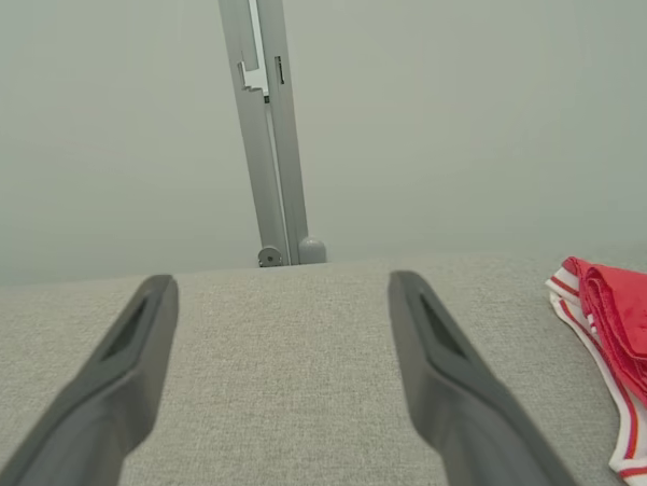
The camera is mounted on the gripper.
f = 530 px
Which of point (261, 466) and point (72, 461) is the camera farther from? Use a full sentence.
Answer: In terms of distance to the camera, between point (261, 466) and point (72, 461) the larger belongs to point (261, 466).
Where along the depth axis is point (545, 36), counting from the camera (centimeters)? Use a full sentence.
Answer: Point (545, 36) has a depth from the camera of 56.7 centimeters.
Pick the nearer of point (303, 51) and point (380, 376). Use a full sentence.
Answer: Weighing point (303, 51) against point (380, 376) for camera distance, the nearer is point (380, 376).
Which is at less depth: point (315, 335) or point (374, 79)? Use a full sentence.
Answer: Of point (315, 335) and point (374, 79), nearest the camera position is point (315, 335).
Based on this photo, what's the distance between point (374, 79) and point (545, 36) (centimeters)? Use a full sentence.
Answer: A string stretched from point (374, 79) to point (545, 36) would measure 17.5 centimeters.
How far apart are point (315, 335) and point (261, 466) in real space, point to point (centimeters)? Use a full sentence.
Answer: distance from point (315, 335) to point (261, 466) is roughly 10.8 centimeters
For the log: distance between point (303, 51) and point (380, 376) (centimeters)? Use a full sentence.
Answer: The vector from point (303, 51) to point (380, 376) has a length of 40.1 centimeters.
